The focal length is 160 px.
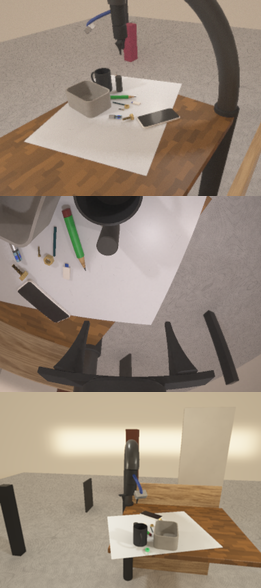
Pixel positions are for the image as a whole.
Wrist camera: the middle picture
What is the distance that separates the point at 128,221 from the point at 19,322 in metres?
0.48

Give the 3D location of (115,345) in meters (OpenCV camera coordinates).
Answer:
(-0.195, 0.660, 2.042)

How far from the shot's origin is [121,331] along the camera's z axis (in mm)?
1815

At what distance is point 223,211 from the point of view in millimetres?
898

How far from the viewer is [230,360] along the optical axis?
1203 millimetres

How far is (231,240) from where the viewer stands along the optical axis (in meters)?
1.05

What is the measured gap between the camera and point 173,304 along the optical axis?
4.978ft

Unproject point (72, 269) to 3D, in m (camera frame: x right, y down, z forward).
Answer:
(-0.121, -0.050, 0.328)

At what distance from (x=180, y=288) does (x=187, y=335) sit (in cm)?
85.4

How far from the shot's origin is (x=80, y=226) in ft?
0.86

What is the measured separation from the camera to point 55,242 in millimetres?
277

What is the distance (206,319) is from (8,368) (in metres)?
1.68

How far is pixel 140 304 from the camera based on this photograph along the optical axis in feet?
1.33

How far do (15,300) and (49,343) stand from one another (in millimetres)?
308
